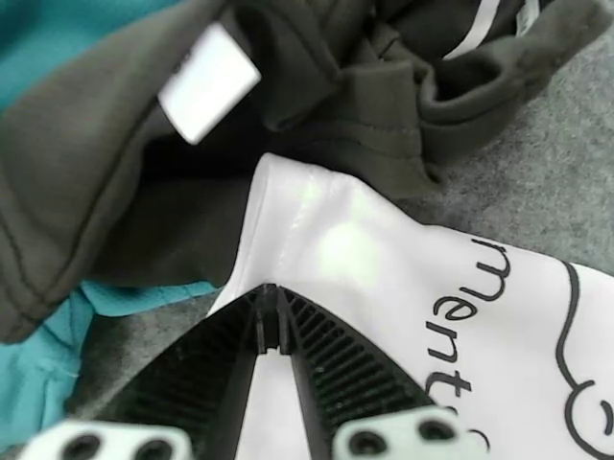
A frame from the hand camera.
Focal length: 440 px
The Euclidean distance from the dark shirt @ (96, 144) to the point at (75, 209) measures 0.5 inches.
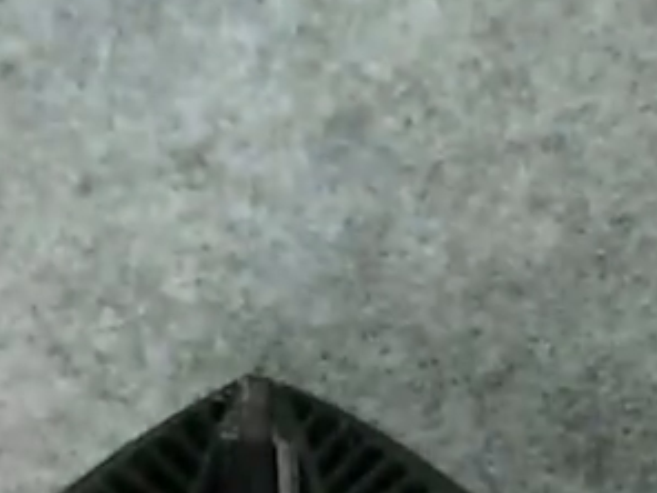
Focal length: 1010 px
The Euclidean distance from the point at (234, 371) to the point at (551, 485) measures 1.7 inches.
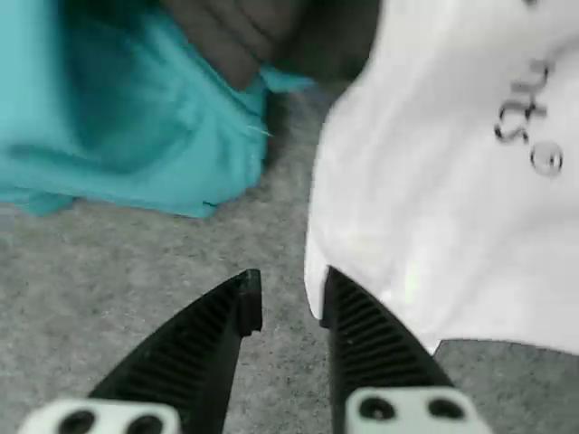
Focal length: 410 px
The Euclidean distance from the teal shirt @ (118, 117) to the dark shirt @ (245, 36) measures 2.0 inches.
